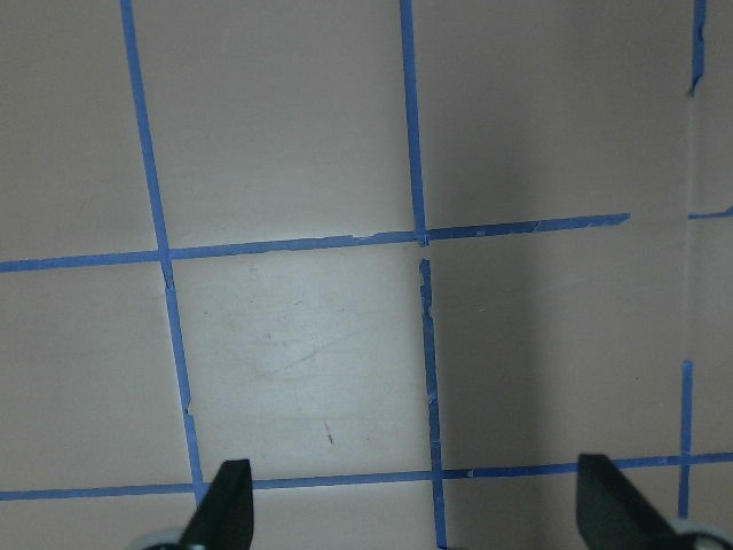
Input: How far from the camera would you say point (60, 199) is?
Output: About 0.490 metres from the camera.
Input: What distance separates point (203, 290) from point (551, 353)?
Output: About 0.333 metres.
Input: Tell me the distance from the viewpoint to point (203, 290).
Output: Roughly 0.501 metres.
Input: i need the depth for point (190, 308)
Output: 0.505 metres.
Input: Quick one: depth of point (551, 353)?
Output: 0.500 metres, roughly.
Input: Point (601, 178) to point (135, 497), how far?
Output: Around 0.549 metres, point to point.
Input: Work out how far point (135, 497) is from the camera's viewpoint.
Output: Its depth is about 0.543 metres.
Input: Guess how far point (346, 456) is from the lens.
Output: Maybe 0.526 metres.
